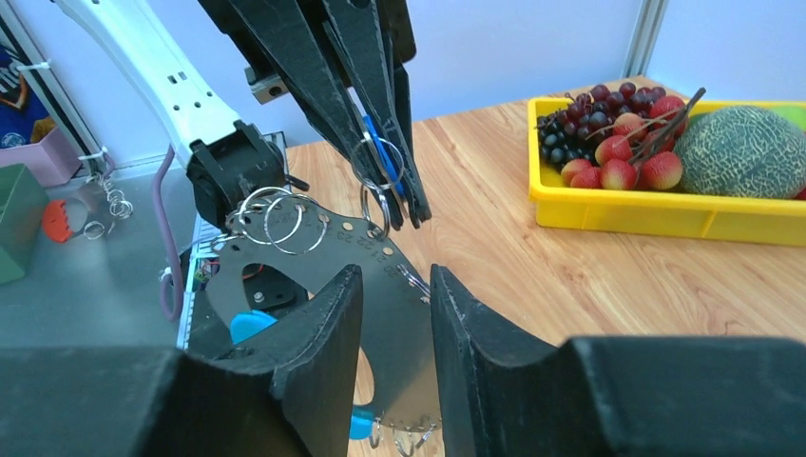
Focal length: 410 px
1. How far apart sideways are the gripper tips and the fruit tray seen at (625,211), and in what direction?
Lining my fingers up with the fruit tray seen at (625,211) takes a sideways move of 25.3 centimetres to the right.
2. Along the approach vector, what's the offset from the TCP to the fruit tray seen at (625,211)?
Along the tool axis, the fruit tray seen at (625,211) sits beyond the tool tip by 21.4 centimetres.
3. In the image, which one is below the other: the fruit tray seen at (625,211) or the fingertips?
In the image, the fingertips are below the fruit tray seen at (625,211).
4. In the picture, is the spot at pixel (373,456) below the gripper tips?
Yes.
